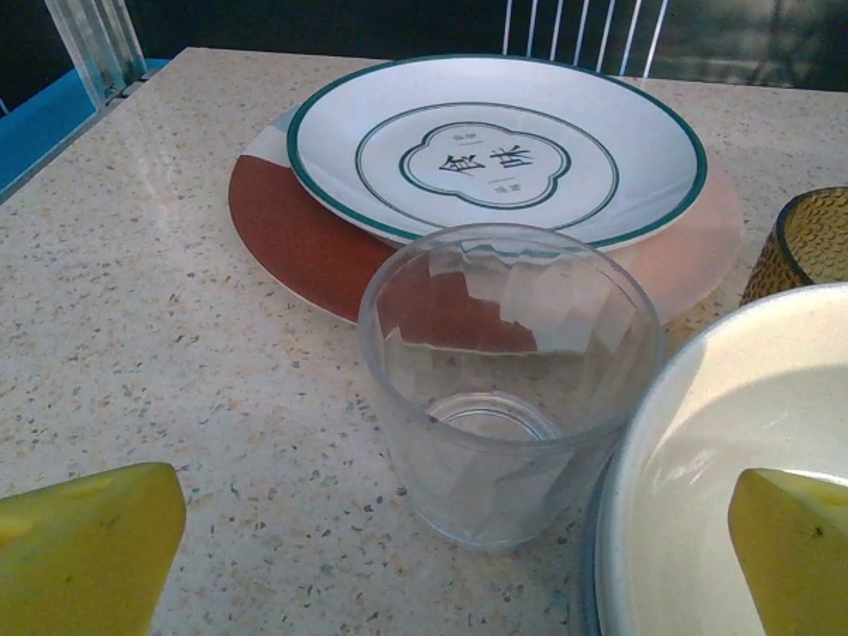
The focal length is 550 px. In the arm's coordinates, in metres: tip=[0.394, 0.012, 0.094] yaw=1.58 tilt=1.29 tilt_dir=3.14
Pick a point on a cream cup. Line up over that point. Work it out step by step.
Cream cup: at (756, 453)
Where the gripper would land: below the image
Error right in the image ≈ 0.073 m
Error up in the image ≈ 0.025 m
Image right, in the arm's axes = (cos(yaw), sin(yaw)) = (cos(1.58), sin(1.58)) = (-0.009, 1.000)
Image up, in the arm's axes = (-sin(yaw), cos(yaw)) = (-1.000, -0.009)
Move = error right × image right + error up × image up = 0.073 × (-0.009, 1.000) + 0.025 × (-1.000, -0.009) = (-0.026, 0.073) m
Goal = tip + move = (0.394, 0.012) + (-0.026, 0.073) = (0.368, 0.085) m
Distance to move = √((-0.026)² + 0.073²) = 0.077 m
Already lined up (within 0.02 m)? 0.077 ≥ 0.02, so no
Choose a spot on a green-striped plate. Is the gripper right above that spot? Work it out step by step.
Green-striped plate: at (494, 148)
Where the gripper would land: below the image
Error right in the image ≈ 0.023 m
Error up in the image ≈ 0.224 m
Image right, in the arm's axes = (cos(yaw), sin(yaw)) = (cos(1.58), sin(1.58)) = (-0.009, 1.000)
Image up, in the arm's axes = (-sin(yaw), cos(yaw)) = (-1.000, -0.009)
Move = error right × image right + error up × image up = 0.023 × (-0.009, 1.000) + 0.224 × (-1.000, -0.009) = (-0.224, 0.021) m
Goal = tip + move = (0.394, 0.012) + (-0.224, 0.021) = (0.170, 0.033) m
Distance to move = √((-0.224)² + 0.021²) = 0.225 m
Lined up (within 0.02 m)? 0.225 ≥ 0.02, so no
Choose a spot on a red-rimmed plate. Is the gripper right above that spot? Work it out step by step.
Red-rimmed plate: at (298, 226)
Where the gripper would land: below the image
Error right in the image ≈ -0.066 m
Error up in the image ≈ 0.151 m
Image right, in the arm's axes = (cos(yaw), sin(yaw)) = (cos(1.58), sin(1.58)) = (-0.009, 1.000)
Image up, in the arm's axes = (-sin(yaw), cos(yaw)) = (-1.000, -0.009)
Move = error right × image right + error up × image up = -0.066 × (-0.009, 1.000) + 0.151 × (-1.000, -0.009) = (-0.150, -0.067) m
Goal = tip + move = (0.394, 0.012) + (-0.150, -0.067) = (0.244, -0.055) m
Distance to move = √((-0.150)² + (-0.067)²) = 0.164 m
Lined up (within 0.02 m)? 0.164 ≥ 0.02, so no
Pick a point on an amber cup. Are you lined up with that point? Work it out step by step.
Amber cup: at (834, 241)
Where the gripper would land: below the image
Error right in the image ≈ 0.127 m
Error up in the image ≈ 0.102 m
Image right, in the arm's axes = (cos(yaw), sin(yaw)) = (cos(1.58), sin(1.58)) = (-0.009, 1.000)
Image up, in the arm's axes = (-sin(yaw), cos(yaw)) = (-1.000, -0.009)
Move = error right × image right + error up × image up = 0.127 × (-0.009, 1.000) + 0.102 × (-1.000, -0.009) = (-0.103, 0.126) m
Goal = tip + move = (0.394, 0.012) + (-0.103, 0.126) = (0.291, 0.138) m
Distance to move = √((-0.103)² + 0.126²) = 0.163 m
Lined up (within 0.02 m)? 0.163 ≥ 0.02, so no
